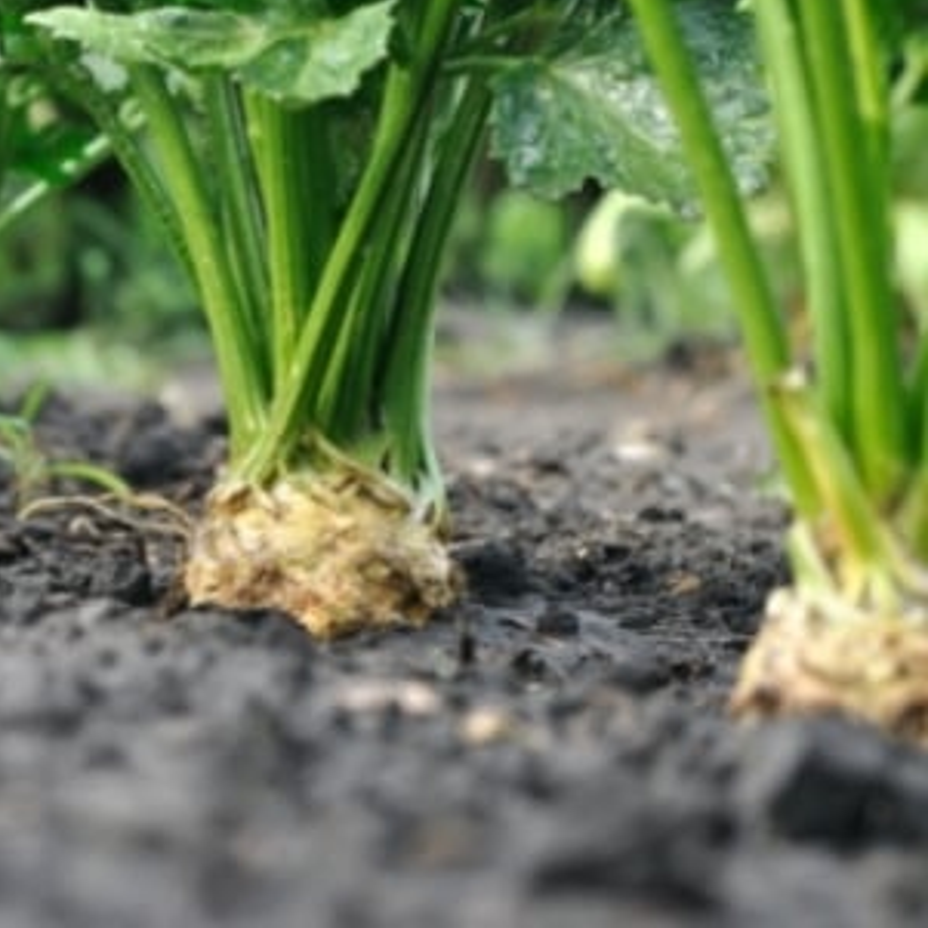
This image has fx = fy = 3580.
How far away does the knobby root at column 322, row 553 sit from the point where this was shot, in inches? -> The knobby root at column 322, row 553 sits about 48.7 in away.
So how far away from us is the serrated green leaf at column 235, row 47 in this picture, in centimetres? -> 119.6 cm or so.
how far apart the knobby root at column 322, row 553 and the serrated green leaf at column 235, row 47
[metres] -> roughly 0.183 m
